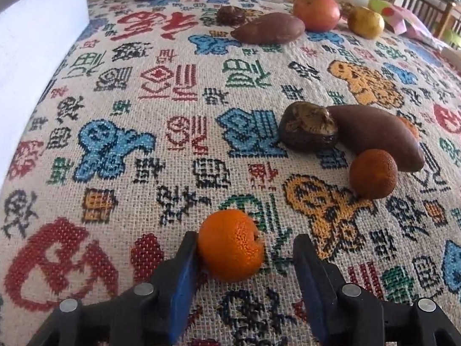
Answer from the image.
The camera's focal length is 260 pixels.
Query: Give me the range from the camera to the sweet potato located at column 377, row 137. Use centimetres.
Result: 15.8 centimetres
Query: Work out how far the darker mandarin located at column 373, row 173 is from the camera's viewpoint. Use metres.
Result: 0.143 metres
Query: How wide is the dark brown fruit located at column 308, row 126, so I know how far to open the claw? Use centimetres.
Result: 3.9 centimetres
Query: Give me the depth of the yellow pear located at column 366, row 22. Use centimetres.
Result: 34.7 centimetres
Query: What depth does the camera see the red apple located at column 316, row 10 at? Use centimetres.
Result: 29.8 centimetres
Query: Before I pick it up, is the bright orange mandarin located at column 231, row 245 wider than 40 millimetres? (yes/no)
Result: No
